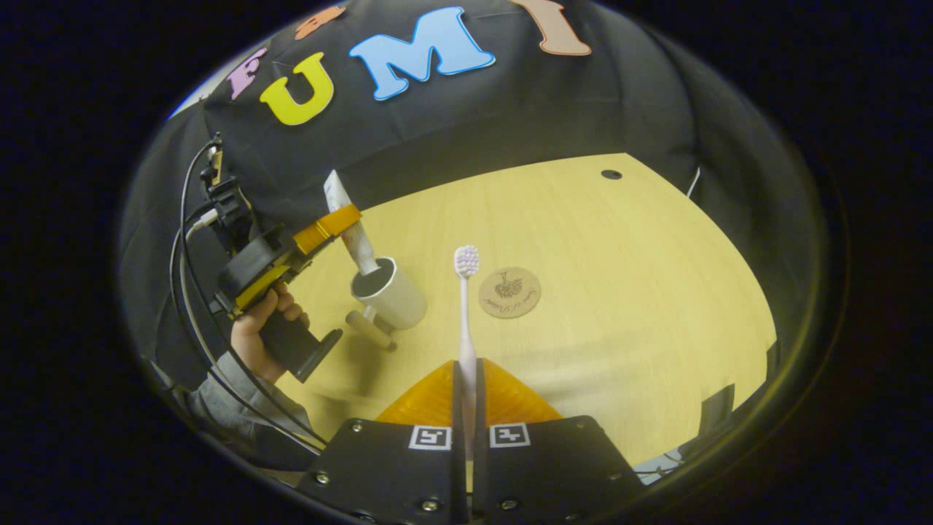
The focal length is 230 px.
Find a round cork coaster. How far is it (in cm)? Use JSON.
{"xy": [510, 289], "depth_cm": 33.9}
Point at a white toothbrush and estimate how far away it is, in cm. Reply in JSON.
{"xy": [464, 256], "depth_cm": 16.4}
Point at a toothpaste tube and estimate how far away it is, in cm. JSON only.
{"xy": [354, 238], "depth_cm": 25.1}
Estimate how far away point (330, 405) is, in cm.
26.6
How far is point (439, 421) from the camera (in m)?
0.078
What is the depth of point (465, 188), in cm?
63.0
